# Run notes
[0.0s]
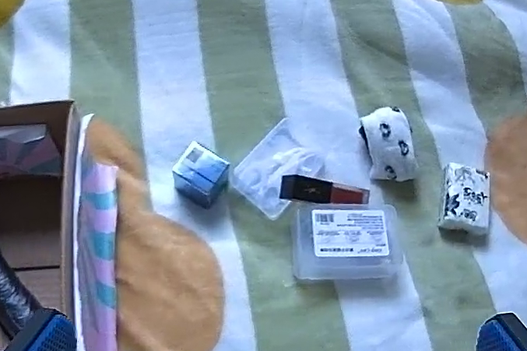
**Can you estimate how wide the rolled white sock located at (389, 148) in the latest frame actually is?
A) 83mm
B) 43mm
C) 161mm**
B) 43mm

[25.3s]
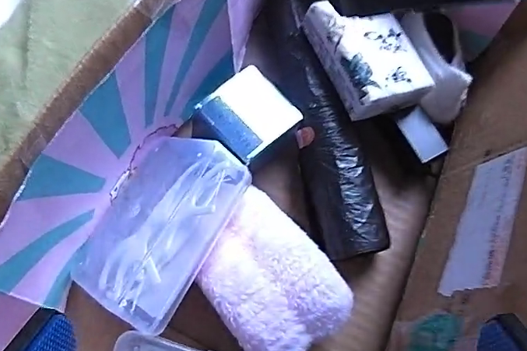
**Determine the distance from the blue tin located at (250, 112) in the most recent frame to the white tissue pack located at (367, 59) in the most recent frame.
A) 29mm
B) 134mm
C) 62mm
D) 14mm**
C) 62mm

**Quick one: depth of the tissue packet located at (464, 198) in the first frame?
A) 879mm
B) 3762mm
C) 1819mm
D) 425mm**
D) 425mm

